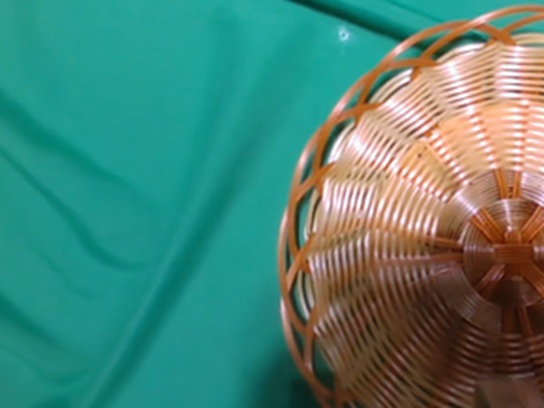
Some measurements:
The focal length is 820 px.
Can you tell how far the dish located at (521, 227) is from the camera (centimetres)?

37.5

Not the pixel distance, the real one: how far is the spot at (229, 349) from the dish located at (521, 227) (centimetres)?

15.0

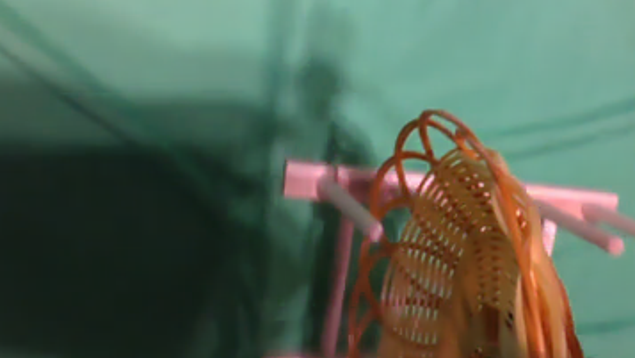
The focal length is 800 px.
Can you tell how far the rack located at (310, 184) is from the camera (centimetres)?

43.8

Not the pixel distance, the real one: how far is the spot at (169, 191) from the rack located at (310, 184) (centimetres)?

7.3

